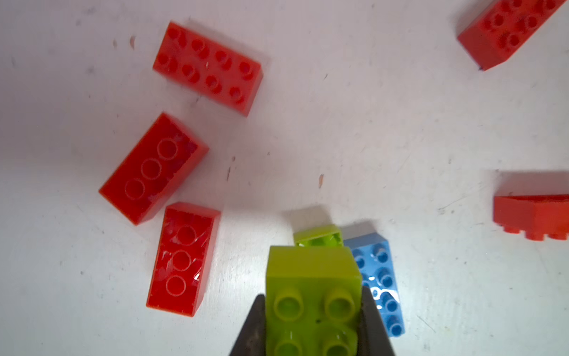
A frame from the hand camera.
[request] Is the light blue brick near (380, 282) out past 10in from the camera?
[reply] No.
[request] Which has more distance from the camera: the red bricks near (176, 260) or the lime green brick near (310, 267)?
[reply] The red bricks.
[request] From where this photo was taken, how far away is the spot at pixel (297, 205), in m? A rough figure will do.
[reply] 0.18m.
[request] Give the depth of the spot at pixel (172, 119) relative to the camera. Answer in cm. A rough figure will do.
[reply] 15cm.
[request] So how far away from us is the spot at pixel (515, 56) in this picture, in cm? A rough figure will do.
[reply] 18cm.
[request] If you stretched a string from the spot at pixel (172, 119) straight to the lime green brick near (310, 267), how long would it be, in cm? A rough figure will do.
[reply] 12cm.
